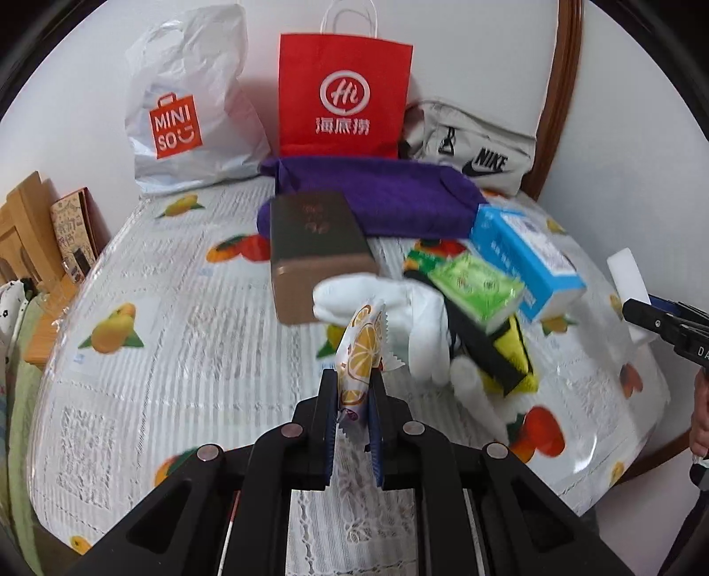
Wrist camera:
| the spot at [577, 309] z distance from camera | 28.5 centimeters |
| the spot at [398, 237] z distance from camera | 32.8 centimeters |
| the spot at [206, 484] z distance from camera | 5.0 centimeters |
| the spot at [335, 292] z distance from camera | 17.5 centimeters |
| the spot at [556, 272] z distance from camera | 23.4 centimeters |
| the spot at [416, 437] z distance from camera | 7.1 centimeters |
